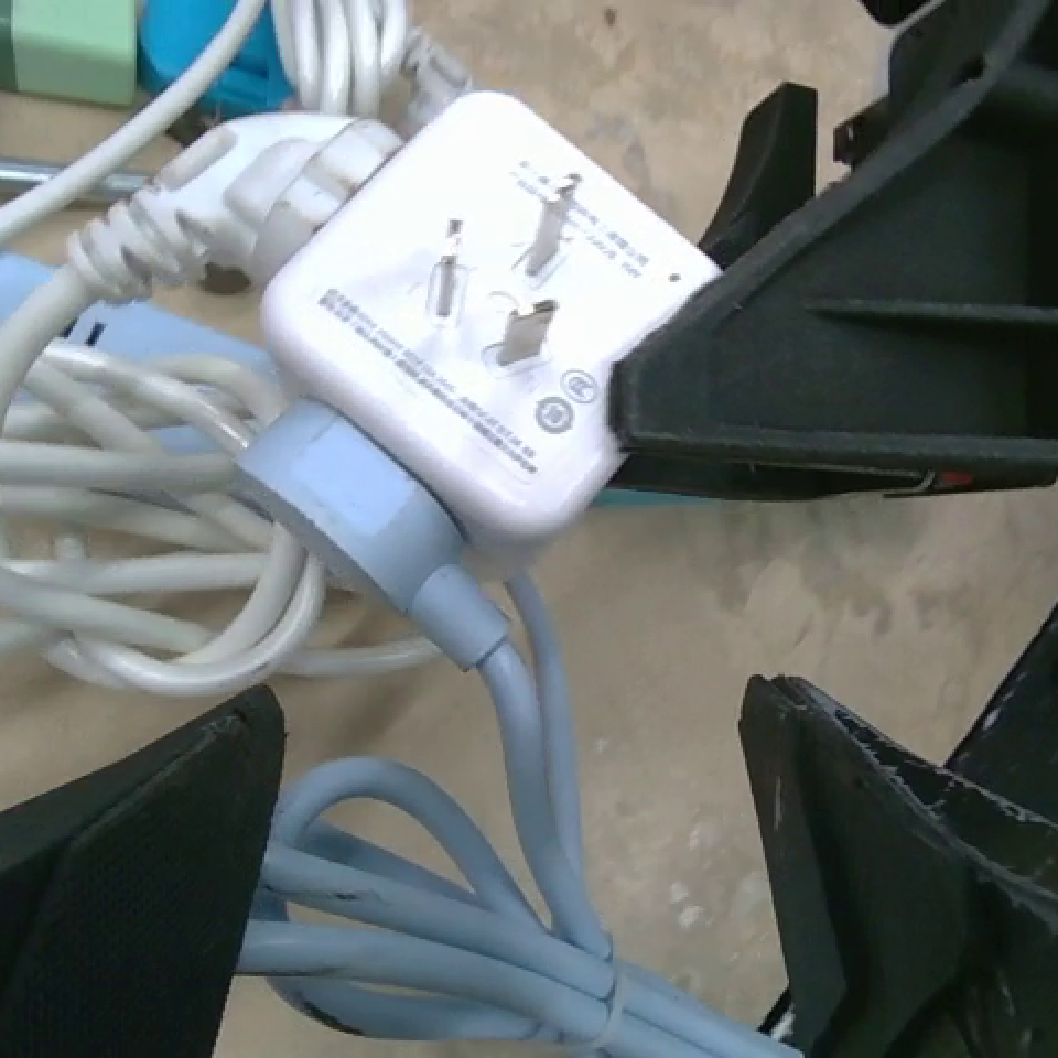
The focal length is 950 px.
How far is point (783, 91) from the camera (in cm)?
23.0
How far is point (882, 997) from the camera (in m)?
0.089
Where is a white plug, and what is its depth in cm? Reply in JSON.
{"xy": [492, 274], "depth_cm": 14.1}
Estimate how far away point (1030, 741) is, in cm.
37.8
